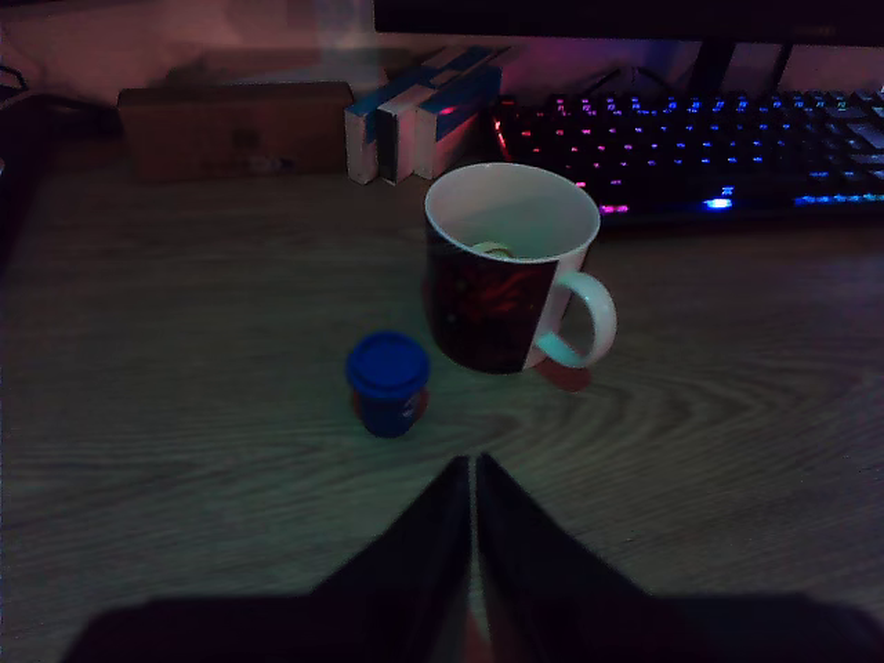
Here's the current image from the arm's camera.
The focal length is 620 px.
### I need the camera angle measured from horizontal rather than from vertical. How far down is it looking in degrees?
45

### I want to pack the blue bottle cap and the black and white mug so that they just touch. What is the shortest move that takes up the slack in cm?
3.1

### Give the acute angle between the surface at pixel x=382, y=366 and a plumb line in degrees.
89

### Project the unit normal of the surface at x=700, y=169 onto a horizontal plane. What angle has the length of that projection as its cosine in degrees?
83

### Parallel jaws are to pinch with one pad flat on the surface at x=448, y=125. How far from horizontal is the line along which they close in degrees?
1

